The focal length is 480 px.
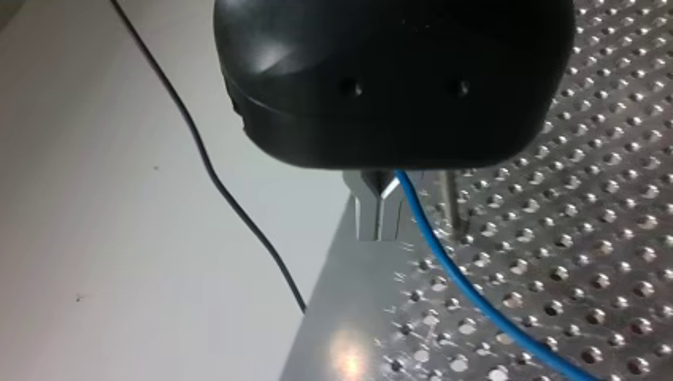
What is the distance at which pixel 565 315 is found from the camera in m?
0.250

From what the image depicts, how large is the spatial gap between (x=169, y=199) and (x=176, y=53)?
21.53 inches

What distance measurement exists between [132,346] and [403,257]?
98.1 cm

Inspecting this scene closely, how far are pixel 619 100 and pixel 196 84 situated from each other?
1.324m

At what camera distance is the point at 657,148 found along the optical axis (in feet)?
0.931

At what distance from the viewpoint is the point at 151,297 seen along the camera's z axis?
1136mm

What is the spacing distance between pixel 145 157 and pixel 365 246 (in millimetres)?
1249

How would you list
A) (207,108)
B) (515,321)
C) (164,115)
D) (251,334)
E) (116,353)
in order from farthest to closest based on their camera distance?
1. (164,115)
2. (207,108)
3. (116,353)
4. (251,334)
5. (515,321)

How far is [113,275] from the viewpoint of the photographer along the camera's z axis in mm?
1201

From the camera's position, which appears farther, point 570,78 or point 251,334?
point 251,334

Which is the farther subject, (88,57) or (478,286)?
(88,57)

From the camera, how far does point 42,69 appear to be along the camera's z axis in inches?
70.14

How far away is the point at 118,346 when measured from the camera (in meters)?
1.091

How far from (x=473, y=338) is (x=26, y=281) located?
1.358m

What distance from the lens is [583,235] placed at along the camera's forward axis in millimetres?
269

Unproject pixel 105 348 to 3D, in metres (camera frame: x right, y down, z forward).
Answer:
(-0.536, 0.324, 1.099)

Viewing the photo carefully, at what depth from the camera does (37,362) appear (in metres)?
1.127

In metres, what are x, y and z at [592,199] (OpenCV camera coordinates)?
(0.145, -0.004, 0.279)

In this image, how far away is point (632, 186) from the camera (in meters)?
0.276

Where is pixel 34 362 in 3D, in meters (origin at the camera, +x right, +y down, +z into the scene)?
(-0.720, 0.368, 1.128)

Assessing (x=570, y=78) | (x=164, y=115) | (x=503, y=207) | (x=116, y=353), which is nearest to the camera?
(x=503, y=207)

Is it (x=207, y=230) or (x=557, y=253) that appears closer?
(x=557, y=253)

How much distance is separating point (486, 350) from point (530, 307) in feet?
0.109
